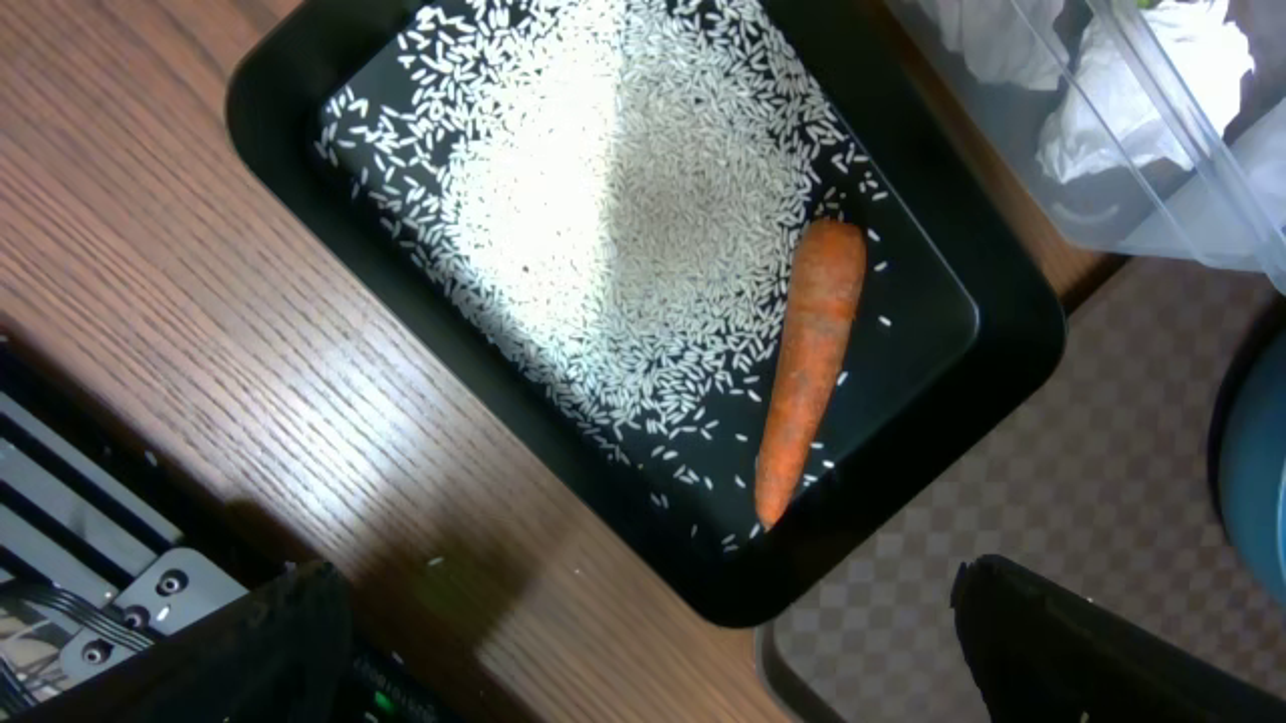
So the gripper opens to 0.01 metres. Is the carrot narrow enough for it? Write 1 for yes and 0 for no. 0
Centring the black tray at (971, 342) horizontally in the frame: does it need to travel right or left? left
